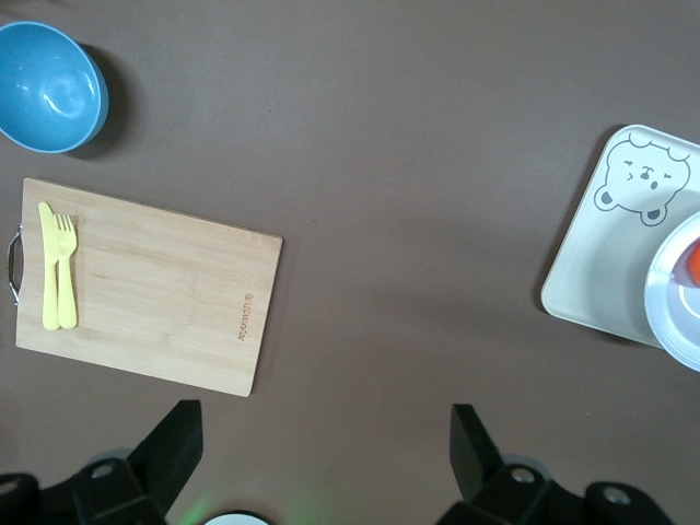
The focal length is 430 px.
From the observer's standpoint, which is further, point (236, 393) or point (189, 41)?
point (236, 393)

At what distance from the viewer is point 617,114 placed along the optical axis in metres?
0.53

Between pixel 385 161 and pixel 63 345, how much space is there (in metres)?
0.51

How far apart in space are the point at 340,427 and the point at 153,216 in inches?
15.66

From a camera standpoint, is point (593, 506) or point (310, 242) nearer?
point (593, 506)

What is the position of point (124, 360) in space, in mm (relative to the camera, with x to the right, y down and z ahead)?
(-323, 131, 593)

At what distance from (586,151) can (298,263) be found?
0.40 metres

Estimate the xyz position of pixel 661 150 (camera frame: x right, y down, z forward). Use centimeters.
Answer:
(39.4, -15.0, 53.7)

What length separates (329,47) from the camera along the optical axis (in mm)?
505

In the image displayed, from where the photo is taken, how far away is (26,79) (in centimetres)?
49.2

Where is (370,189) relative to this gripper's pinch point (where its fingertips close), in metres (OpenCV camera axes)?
(0.032, -0.162, 0.384)

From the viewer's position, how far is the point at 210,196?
546mm

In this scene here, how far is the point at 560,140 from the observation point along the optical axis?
53.6 cm

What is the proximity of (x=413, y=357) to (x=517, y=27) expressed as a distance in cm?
44.2

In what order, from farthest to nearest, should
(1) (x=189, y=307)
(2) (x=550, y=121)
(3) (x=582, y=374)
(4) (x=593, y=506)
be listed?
(3) (x=582, y=374) > (1) (x=189, y=307) > (2) (x=550, y=121) > (4) (x=593, y=506)

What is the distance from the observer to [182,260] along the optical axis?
0.56 metres

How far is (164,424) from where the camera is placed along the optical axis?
13.1cm

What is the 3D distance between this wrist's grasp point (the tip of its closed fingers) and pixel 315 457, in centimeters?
53.7

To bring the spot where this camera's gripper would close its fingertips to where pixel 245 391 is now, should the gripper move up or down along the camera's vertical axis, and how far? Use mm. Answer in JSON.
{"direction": "down", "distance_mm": 115}

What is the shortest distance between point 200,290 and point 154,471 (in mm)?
475

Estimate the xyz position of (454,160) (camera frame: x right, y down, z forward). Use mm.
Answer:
(129, -137, 540)

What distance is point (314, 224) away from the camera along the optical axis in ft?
1.83

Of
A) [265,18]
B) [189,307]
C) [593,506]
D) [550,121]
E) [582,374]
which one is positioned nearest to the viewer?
[593,506]

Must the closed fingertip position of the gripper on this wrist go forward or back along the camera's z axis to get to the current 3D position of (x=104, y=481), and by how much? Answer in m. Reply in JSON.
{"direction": "back", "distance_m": 0.062}

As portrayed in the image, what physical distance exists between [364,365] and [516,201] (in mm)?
307

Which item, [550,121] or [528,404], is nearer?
[550,121]

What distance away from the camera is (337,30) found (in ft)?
1.64
